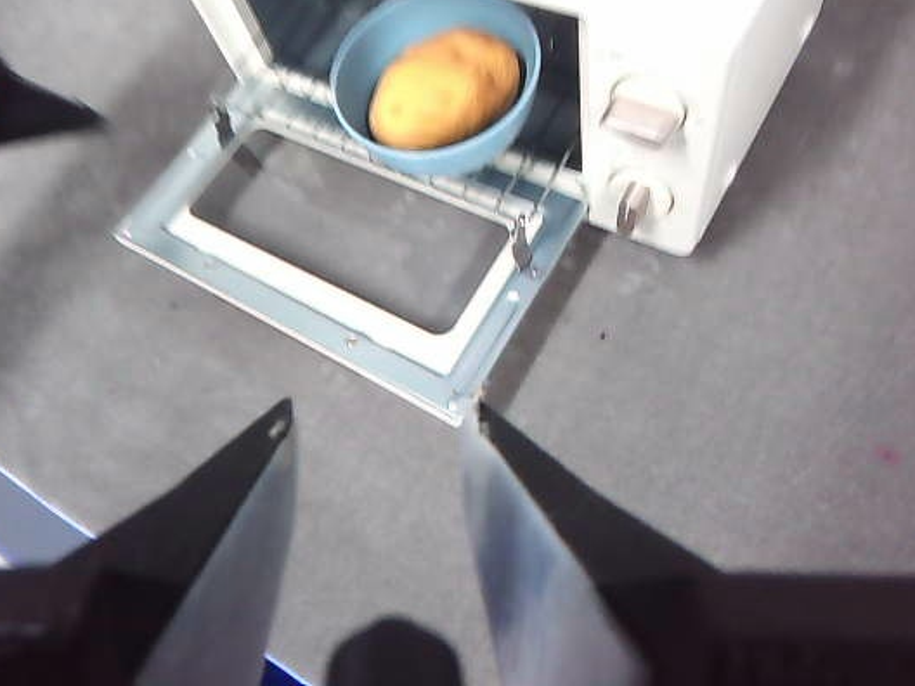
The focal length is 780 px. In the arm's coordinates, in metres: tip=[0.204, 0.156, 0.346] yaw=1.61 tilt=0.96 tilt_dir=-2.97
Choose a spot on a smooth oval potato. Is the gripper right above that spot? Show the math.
Smooth oval potato: pixel (447, 87)
Where the gripper would land: (494, 664)
Error right in the picture ≈ 0.003 m
Error up in the picture ≈ 0.271 m
Picture right, in the arm's axes = (cos(yaw), sin(yaw)) = (cos(1.61), sin(1.61)) = (-0.039, 0.999)
Picture up, in the arm's axes = (-sin(yaw), cos(yaw)) = (-0.999, -0.039)
Move = error right × picture right + error up × picture up = 0.003 × (-0.039, 0.999) + 0.271 × (-0.999, -0.039) = (-0.271, -0.008) m
Target = tip + move = (0.204, 0.156) + (-0.271, -0.008) = (-0.067, 0.148) m
Length of the move = √((-0.271)² + (-0.008)²) = 0.271 m
Lined up (within 0.02 m)? 0.271 ≥ 0.02, so no
